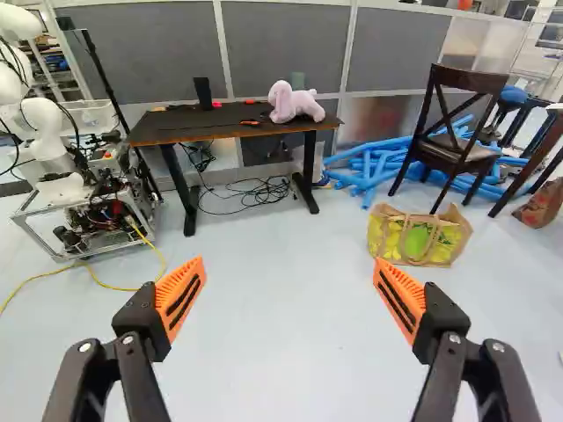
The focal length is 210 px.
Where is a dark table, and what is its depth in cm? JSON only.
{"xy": [211, 124], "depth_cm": 110.9}
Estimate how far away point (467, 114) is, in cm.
212.5
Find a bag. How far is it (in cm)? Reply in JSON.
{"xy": [420, 235], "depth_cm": 118.0}
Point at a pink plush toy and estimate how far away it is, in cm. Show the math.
Position in the image: (294, 103)
Edges: (268, 102), (315, 100)
Span in the image = √((315 - 268)² + (102 - 100)²) = 47 px
Physical span ≈ 25.0 cm
Distance from the camera = focal length · physical span / span in the image = 210 · 25.0 / 47 = 111.7 cm
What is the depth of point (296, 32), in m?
1.324
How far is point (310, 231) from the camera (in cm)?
142.9
